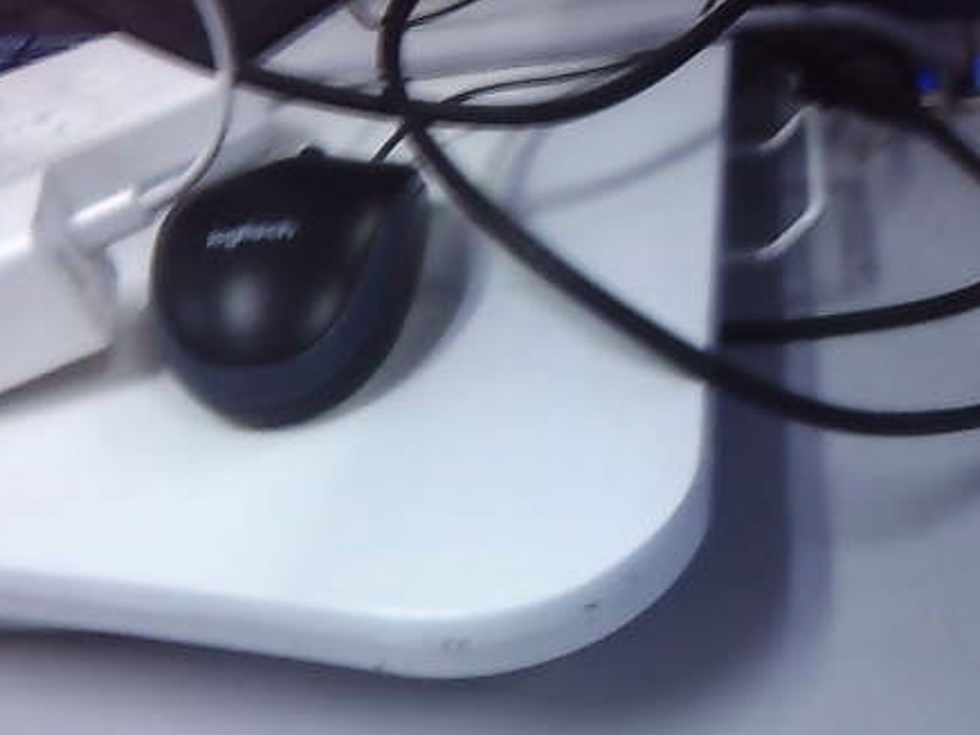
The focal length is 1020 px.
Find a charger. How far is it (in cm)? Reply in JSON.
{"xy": [3, 282], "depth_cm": 22.7}
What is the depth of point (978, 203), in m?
0.40
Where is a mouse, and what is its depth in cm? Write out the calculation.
Location: (288, 277)
Endpoints: (160, 334), (428, 242)
Span in the image = √((428 − 160)² + (334 − 242)²) = 283 px
Real span ≈ 6.8 cm
Depth = focal length × real span ÷ span in the image = 1020 × 6.8 ÷ 283 = 24.5 cm
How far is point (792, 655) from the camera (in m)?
0.24
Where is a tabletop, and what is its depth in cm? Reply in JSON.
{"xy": [978, 709], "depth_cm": 22.8}
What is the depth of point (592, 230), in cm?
28.4
